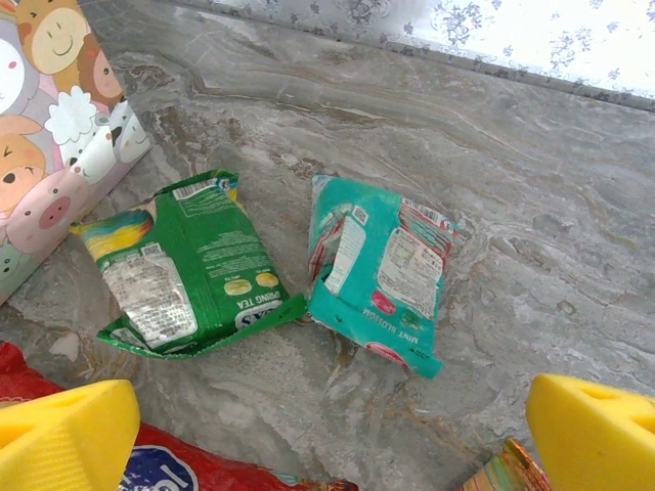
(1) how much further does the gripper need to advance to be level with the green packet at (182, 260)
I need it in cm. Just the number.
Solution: 17.0
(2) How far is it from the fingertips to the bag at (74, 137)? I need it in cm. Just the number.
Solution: 29.0
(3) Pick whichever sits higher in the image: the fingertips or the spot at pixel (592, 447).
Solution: The fingertips
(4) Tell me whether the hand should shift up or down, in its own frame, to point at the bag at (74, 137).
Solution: up
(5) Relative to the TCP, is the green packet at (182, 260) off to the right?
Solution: No
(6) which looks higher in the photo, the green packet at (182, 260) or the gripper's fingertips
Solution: The green packet at (182, 260)
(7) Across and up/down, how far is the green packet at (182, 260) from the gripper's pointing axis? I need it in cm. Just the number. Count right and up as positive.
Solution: (-9.9, -5.1)
